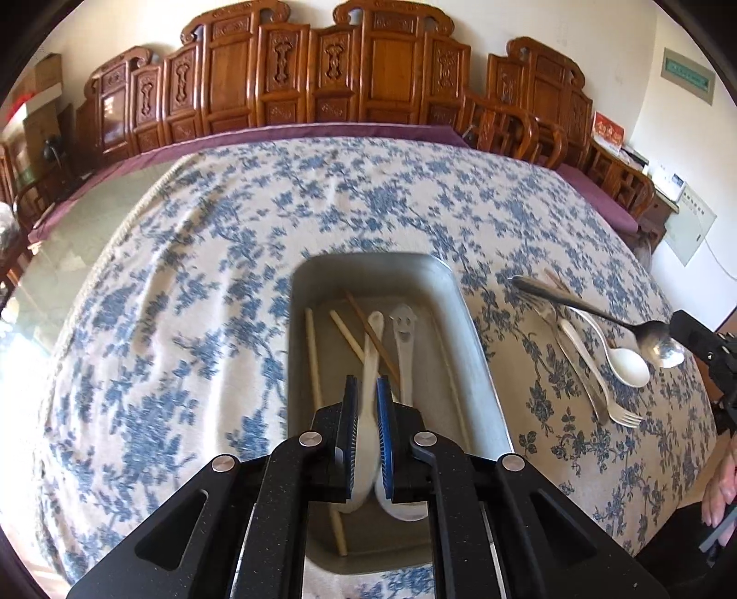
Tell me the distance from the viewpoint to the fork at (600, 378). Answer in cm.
21.3 cm.
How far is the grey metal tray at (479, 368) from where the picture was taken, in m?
0.171 m.
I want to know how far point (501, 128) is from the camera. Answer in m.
0.734 m.
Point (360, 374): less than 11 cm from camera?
No.
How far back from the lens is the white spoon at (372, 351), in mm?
218 mm.
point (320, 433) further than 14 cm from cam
No.
